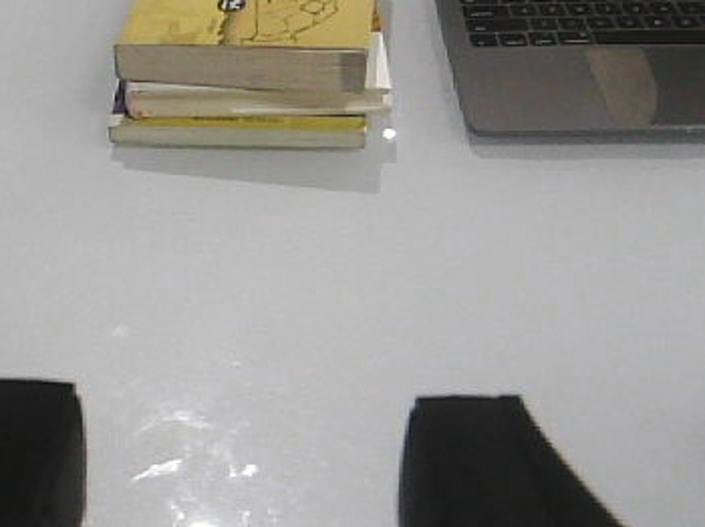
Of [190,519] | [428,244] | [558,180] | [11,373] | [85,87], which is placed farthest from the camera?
[85,87]

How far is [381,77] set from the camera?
57.9cm

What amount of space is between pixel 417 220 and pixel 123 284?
6.41 inches

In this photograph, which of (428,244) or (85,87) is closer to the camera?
(428,244)

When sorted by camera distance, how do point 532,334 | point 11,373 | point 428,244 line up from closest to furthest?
point 11,373, point 532,334, point 428,244

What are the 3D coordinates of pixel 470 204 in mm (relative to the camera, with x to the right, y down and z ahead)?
(65, -33, 556)

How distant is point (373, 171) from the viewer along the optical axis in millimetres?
574

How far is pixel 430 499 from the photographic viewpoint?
0.327 ft

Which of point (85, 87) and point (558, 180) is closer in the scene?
point (558, 180)

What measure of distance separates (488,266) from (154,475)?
0.206m

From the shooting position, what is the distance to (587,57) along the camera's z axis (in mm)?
649

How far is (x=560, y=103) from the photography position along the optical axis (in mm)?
612

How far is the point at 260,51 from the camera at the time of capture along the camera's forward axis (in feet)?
1.785

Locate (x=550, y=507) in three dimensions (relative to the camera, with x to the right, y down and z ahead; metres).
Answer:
(0.018, 0.022, 0.094)

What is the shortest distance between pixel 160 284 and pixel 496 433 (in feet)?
1.341

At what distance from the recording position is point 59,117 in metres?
0.597

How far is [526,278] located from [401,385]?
9.9 centimetres

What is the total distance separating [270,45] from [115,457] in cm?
24.4

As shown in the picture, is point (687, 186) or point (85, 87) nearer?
point (687, 186)

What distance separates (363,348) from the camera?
0.476 meters

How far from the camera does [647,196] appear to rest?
1.863 ft

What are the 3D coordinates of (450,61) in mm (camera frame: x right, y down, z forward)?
(64, -133, 656)
